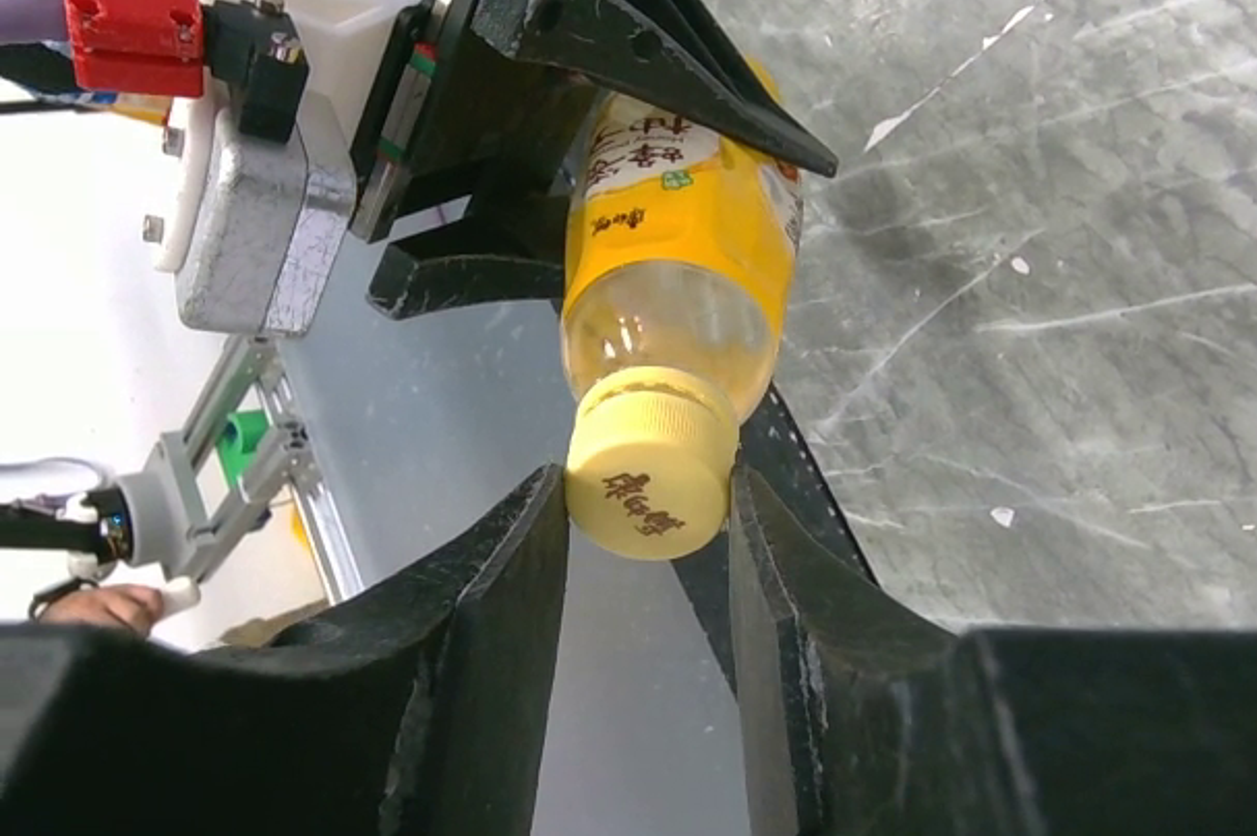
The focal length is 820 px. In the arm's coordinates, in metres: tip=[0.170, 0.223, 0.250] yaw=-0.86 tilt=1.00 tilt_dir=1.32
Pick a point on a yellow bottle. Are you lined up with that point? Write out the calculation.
Yellow bottle: at (684, 241)
Where the gripper would land if lowered straight down: (648, 481)
Gap right in the image ≈ -0.020 m (as if seen from straight overhead; perspective puts the point's pixel right of the landing spot)
Gap up in the image ≈ 0.046 m
Image right, in the arm's axes = (cos(yaw), sin(yaw)) = (cos(-0.86), sin(-0.86)) = (0.652, -0.758)
Image up, in the arm's axes = (-sin(yaw), cos(yaw)) = (0.758, 0.652)
Move = gap right × image right + gap up × image up = -0.020 × (0.652, -0.758) + 0.046 × (0.758, 0.652) = (0.022, 0.045) m
New position = tip + move = (0.170, 0.223) + (0.022, 0.045) = (0.192, 0.268) m
Length of the move = √(0.022² + 0.045²) = 0.050 m
Lined up (within 0.02 m)? 0.050 ≥ 0.02, so no
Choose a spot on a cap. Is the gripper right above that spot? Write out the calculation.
Cap: at (655, 437)
Where the gripper would land if lowered straight down: (648, 481)
Gap right in the image ≈ 0.009 m
Gap up in the image ≈ 0.011 m
Image right, in the arm's axes = (cos(yaw), sin(yaw)) = (cos(-0.86), sin(-0.86)) = (0.652, -0.758)
Image up, in the arm's axes = (-sin(yaw), cos(yaw)) = (0.758, 0.652)
Move = gap right × image right + gap up × image up = 0.009 × (0.652, -0.758) + 0.011 × (0.758, 0.652) = (0.014, 0.000) m
New position = tip + move = (0.170, 0.223) + (0.014, 0.000) = (0.184, 0.223) m
Length of the move = √(0.014² + 0.000²) = 0.014 m
Lined up (within 0.02 m)? 0.014 < 0.02, so yes
